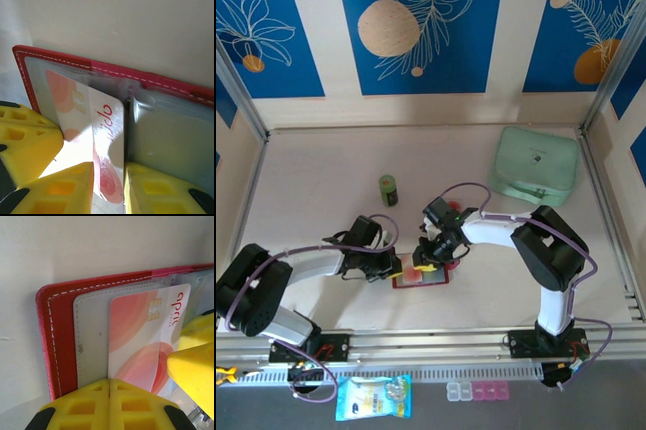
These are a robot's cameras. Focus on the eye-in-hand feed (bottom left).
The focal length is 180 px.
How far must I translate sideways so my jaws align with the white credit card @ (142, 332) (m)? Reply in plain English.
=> Best guess: 0.017 m to the right.
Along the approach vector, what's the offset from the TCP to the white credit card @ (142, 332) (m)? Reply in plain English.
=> About 0.010 m.
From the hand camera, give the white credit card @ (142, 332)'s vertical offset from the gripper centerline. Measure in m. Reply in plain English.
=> I'd say 0.028 m up.
